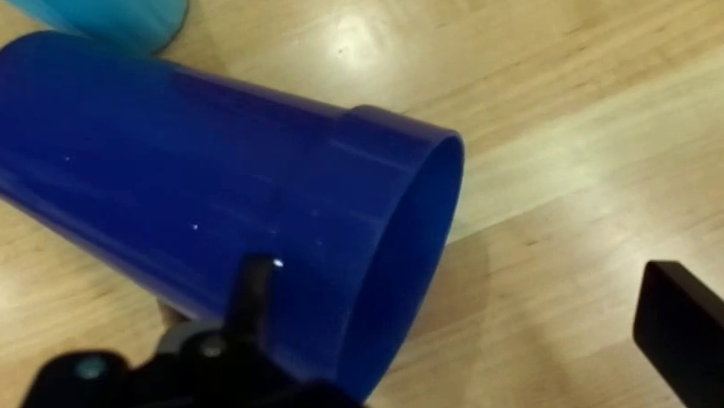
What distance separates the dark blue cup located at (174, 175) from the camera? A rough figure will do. It's roughly 18 cm from the lens.
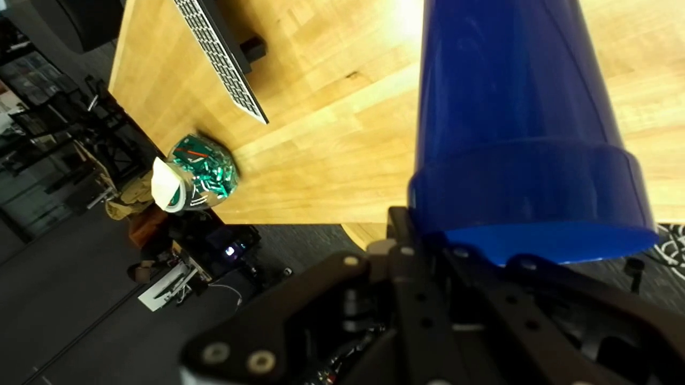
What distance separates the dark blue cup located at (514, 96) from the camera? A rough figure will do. It's roughly 13 cm from the lens.
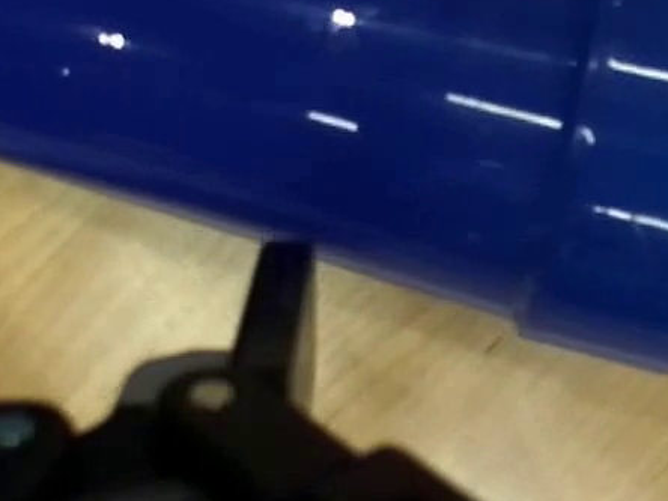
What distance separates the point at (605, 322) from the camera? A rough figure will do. It's roughly 17 cm from the lens.
